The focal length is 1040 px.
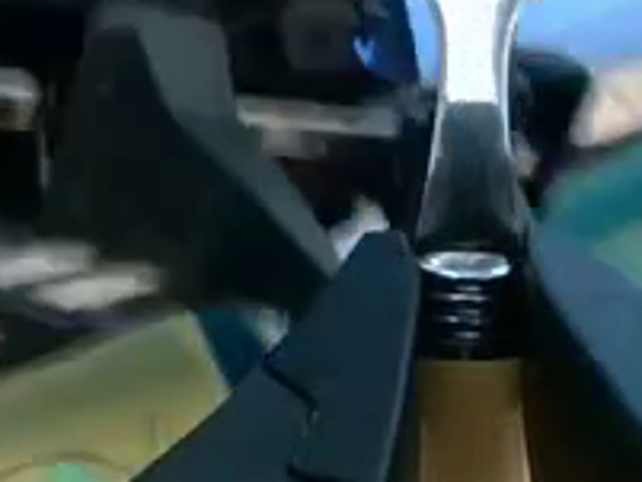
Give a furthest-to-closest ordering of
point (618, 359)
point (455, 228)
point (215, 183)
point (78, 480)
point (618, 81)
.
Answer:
point (618, 81) > point (78, 480) > point (215, 183) > point (455, 228) > point (618, 359)

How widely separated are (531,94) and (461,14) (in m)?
0.18

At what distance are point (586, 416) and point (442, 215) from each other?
0.085 feet

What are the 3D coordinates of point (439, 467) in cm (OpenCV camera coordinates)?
(1.1, 2.0, 9.5)

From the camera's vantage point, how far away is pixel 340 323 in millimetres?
85

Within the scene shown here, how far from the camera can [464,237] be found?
98 millimetres

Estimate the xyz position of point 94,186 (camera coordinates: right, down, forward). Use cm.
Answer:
(-4.7, -1.2, 21.9)

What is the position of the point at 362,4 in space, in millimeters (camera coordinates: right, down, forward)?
(11, -62, 269)

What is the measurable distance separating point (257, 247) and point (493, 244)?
104 millimetres

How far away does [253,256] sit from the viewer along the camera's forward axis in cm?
19.7

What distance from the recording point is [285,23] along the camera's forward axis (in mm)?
262

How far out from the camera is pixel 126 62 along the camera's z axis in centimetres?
20.7

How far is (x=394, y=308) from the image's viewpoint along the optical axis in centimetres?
8.8

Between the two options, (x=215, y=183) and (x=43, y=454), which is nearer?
(x=215, y=183)

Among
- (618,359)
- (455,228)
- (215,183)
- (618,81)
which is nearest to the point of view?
(618,359)

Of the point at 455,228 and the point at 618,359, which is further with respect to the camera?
the point at 455,228

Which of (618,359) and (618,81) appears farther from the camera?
(618,81)

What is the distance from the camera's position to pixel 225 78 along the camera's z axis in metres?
0.22

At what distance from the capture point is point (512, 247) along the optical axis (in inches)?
3.79

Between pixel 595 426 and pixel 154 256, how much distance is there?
0.15 meters

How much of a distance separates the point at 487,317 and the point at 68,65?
0.15 m

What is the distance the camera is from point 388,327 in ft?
0.28

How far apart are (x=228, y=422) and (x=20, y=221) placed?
0.17 m
